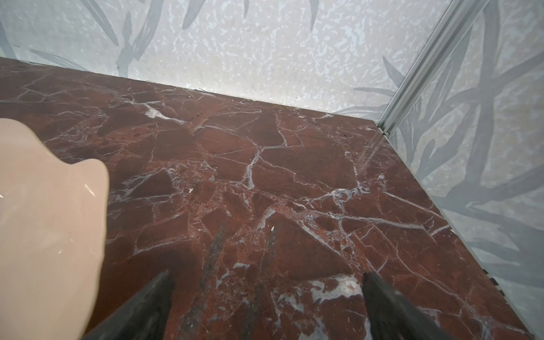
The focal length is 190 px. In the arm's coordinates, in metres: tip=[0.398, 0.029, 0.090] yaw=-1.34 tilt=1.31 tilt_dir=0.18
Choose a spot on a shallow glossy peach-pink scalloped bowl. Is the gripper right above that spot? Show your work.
Shallow glossy peach-pink scalloped bowl: pixel (53, 195)
Going straight down, the gripper lands at: (245, 323)
Error right in the picture ≈ -0.159 m
Error up in the picture ≈ 0.064 m
Picture right, in the arm's axes = (cos(yaw), sin(yaw)) = (cos(-1.34), sin(-1.34)) = (0.229, -0.973)
Picture up, in the arm's axes = (-sin(yaw), cos(yaw)) = (0.973, 0.229)
Move = error right × picture right + error up × picture up = -0.159 × (0.229, -0.973) + 0.064 × (0.973, 0.229) = (0.026, 0.169) m
Target = tip + move = (0.398, 0.029) + (0.026, 0.169) = (0.424, 0.198) m
Length of the move = √(0.026² + 0.169²) = 0.171 m
Lined up (within 0.02 m)? 0.171 ≥ 0.02, so no
